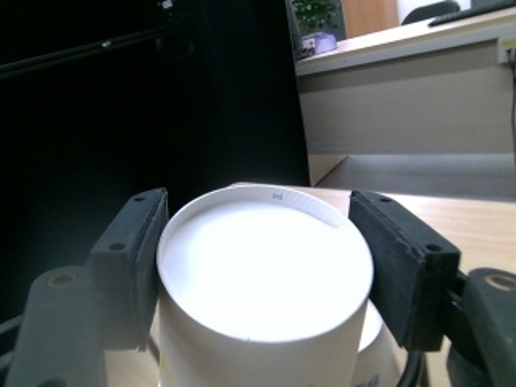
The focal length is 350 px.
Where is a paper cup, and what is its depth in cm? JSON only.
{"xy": [266, 260], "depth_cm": 8.6}
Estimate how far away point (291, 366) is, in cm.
6.9
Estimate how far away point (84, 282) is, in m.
0.065
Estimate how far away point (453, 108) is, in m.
1.358
